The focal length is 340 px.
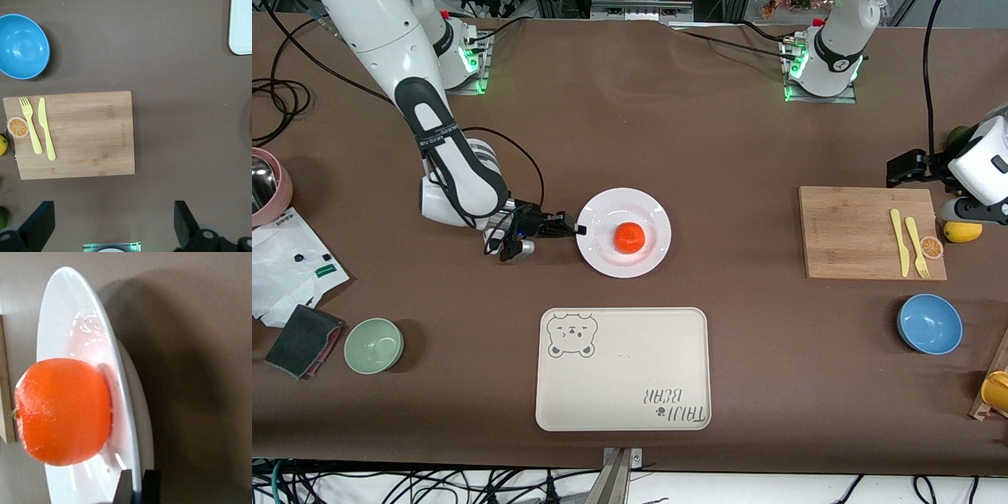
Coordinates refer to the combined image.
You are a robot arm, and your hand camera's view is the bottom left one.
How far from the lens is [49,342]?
0.881ft

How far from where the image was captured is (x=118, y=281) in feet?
0.76

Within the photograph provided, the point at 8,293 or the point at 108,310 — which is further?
the point at 8,293

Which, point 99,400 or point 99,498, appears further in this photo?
point 99,498

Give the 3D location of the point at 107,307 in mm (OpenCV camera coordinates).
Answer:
(-13, -52, 253)

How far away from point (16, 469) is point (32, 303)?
1.295 ft

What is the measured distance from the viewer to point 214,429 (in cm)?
16.7

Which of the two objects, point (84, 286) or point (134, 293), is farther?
point (134, 293)

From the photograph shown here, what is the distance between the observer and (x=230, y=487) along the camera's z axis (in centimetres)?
16.3

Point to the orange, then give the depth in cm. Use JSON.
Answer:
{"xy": [62, 410], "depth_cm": 19.5}

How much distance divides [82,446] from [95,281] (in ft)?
0.43

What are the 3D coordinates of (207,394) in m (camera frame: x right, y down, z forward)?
(0.041, 0.008, 0.168)

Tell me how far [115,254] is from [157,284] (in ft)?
0.18

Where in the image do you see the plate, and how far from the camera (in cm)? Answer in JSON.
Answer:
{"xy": [71, 324], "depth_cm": 24.1}

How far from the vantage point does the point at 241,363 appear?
0.15m

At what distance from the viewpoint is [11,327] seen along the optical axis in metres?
0.56

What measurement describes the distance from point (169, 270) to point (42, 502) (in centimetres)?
46.1

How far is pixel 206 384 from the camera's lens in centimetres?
16.7

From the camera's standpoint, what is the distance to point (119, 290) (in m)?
0.23
